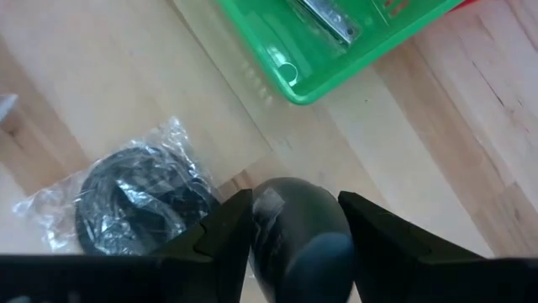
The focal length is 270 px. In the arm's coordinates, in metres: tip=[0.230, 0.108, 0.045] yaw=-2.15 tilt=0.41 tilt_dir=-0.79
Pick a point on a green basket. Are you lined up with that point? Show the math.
Green basket: pixel (307, 66)
Going straight down, the gripper lands at: (295, 198)
Gap right in the picture ≈ 0.019 m
Gap up in the picture ≈ 0.076 m
Picture right, in the arm's axes = (cos(yaw), sin(yaw)) = (cos(-2.15), sin(-2.15)) = (-0.547, -0.837)
Picture up, in the arm's axes = (-sin(yaw), cos(yaw)) = (0.837, -0.547)
Move = gap right * picture right + gap up * picture up = 0.019 * (-0.547, -0.837) + 0.076 * (0.837, -0.547) = (0.053, -0.057) m
New position = tip + move = (0.230, 0.108) + (0.053, -0.057) = (0.283, 0.051) m
Distance to move = sqrt(0.053^2 + (-0.057)^2) = 0.078 m
Lined up (within 0.02 m)? 0.078 >= 0.02, so no
